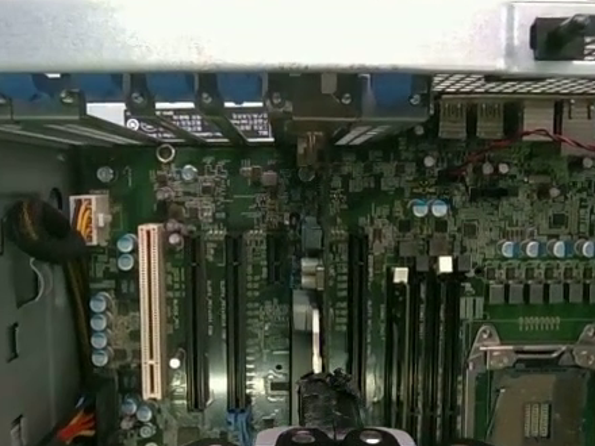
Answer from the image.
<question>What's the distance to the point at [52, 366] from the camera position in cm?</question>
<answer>24.1</answer>
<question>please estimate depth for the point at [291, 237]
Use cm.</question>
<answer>26.8</answer>
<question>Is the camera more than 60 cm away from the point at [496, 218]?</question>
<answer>No</answer>
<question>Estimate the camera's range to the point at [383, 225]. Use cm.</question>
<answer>26.9</answer>
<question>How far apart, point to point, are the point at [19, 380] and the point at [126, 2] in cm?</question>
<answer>16.9</answer>
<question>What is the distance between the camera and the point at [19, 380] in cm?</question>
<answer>21.5</answer>
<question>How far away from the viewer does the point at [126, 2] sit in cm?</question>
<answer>11.3</answer>
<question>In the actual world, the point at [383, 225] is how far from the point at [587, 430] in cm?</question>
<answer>15.4</answer>
